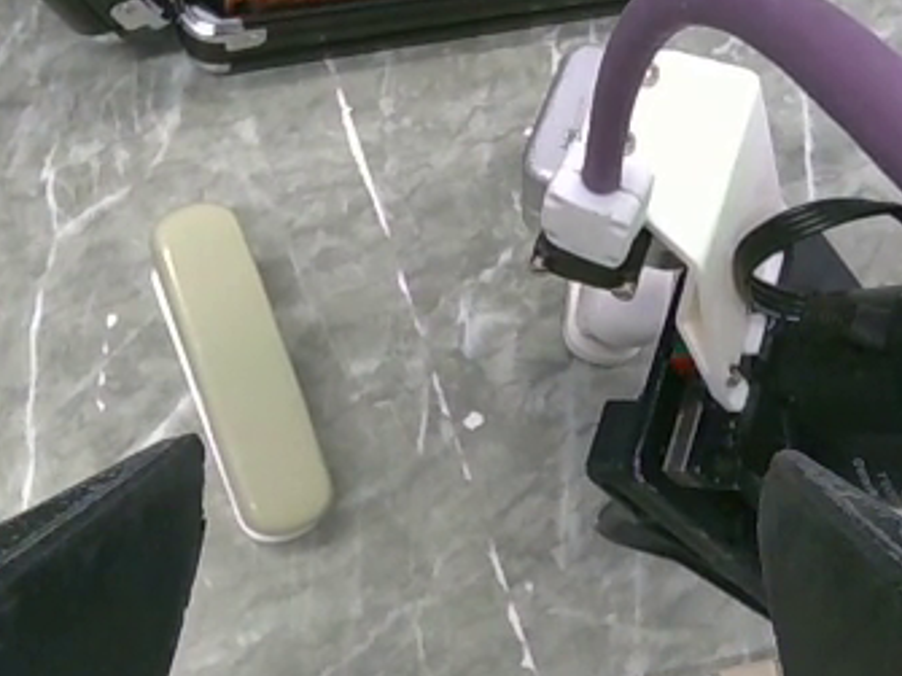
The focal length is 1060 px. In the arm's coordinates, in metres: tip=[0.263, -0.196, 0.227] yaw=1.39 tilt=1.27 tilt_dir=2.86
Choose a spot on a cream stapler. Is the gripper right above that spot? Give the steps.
Cream stapler: at (240, 373)
Spot straight below the gripper: (314, 629)
Error right in the image ≈ -0.033 m
Error up in the image ≈ 0.069 m
Image right, in the arm's axes = (cos(yaw), sin(yaw)) = (cos(1.39), sin(1.39)) = (0.180, 0.984)
Image up, in the arm's axes = (-sin(yaw), cos(yaw)) = (-0.984, 0.180)
Move = error right × image right + error up × image up = -0.033 × (0.180, 0.984) + 0.069 × (-0.984, 0.180) = (-0.074, -0.020) m
Goal = tip + move = (0.263, -0.196) + (-0.074, -0.020) = (0.189, -0.216) m
Distance to move = √((-0.074)² + (-0.020)²) = 0.077 m
Lined up (within 0.02 m)? 0.077 ≥ 0.02, so no
